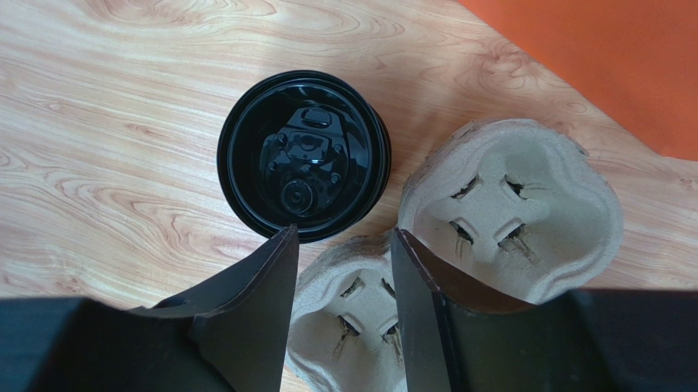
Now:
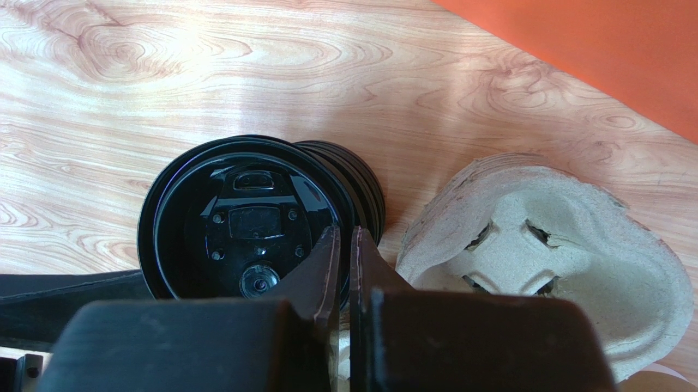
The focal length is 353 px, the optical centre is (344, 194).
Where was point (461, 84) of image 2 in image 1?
[458, 64]
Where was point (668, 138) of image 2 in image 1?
[608, 123]
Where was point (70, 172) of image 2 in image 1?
[59, 111]
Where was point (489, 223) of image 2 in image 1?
[476, 176]
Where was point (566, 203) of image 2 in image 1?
[544, 151]
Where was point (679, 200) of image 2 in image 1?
[612, 172]
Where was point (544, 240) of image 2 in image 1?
[517, 192]
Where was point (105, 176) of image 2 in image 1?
[101, 118]
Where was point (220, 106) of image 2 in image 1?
[237, 59]
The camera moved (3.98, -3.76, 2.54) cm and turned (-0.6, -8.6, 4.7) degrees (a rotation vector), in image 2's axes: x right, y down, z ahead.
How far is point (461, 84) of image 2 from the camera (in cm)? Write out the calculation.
Same point in image 1: (458, 64)
Lens distortion: small
With the camera's turn undone = (458, 64) rotated by (0.6, 8.6, -4.7) degrees = (508, 40)
Disparity in x = 508 - 461 = 47 px
Pixels from centre = 508 - 344 = 164 px
Depth = (focal length · move right - pixels from centre · move ahead) / disparity = (353 · 3.98 - 164 · 2.54) / 47 = (1404.94 - 416.56) / 47 = 988.38 / 47 = 21.0 cm
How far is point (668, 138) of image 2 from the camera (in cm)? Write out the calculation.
Same point in image 1: (608, 123)
Lens distortion: small
With the camera's turn undone = (608, 123) rotated by (0.6, 8.6, -4.7) degrees = (694, 82)
Disparity in y = 82 - 138 = -56 px
Pixels from centre = 82 - 194 = -112 px
Depth = (focal length · move down - pixels from centre · move ahead) / disparity = (353 · (-3.76) - (-112) · 2.54) / (-56) = (-1327.28 - (-284.48)) / (-56) = -1042.8 / (-56) = 18.6 cm
